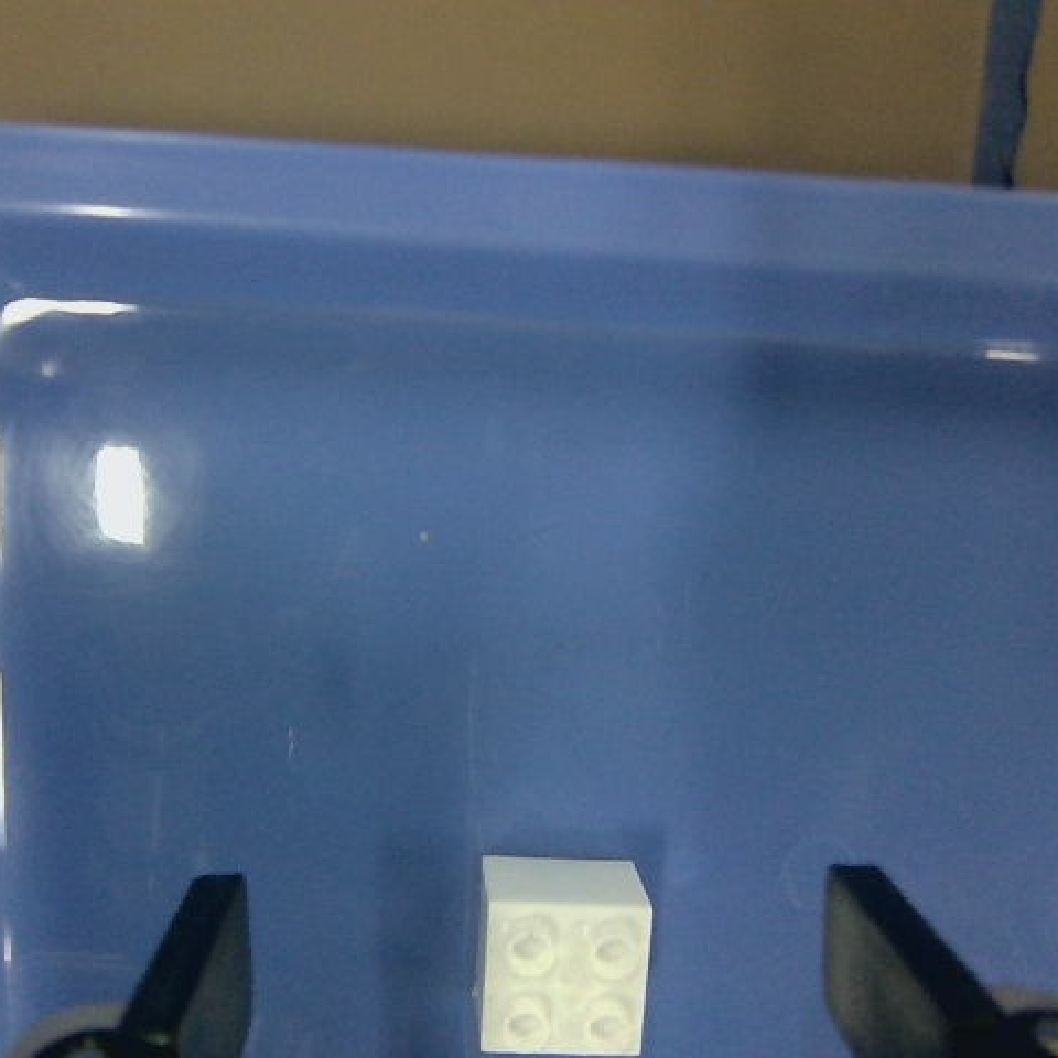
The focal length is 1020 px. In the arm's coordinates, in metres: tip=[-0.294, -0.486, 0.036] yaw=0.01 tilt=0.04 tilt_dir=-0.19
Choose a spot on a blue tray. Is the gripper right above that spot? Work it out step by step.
Blue tray: pixel (336, 523)
Where the gripper would land: (502, 781)
Offset right in the picture ≈ -0.032 m
Offset up in the picture ≈ 0.055 m
Picture right, in the arm's axes = (cos(yaw), sin(yaw)) = (cos(0.01), sin(0.01)) = (1.000, 0.010)
Picture up, in the arm's axes = (-sin(yaw), cos(yaw)) = (-0.010, 1.000)
Move = offset right · picture right + offset up · picture up = -0.032 · (1.000, 0.010) + 0.055 · (-0.010, 1.000) = (-0.033, 0.055) m
Target = tip + move = (-0.294, -0.486) + (-0.033, 0.055) = (-0.327, -0.431) m
Distance to move = √((-0.033)² + 0.055²) = 0.064 m
Lined up (within 0.02 m)? 0.064 ≥ 0.02, so no
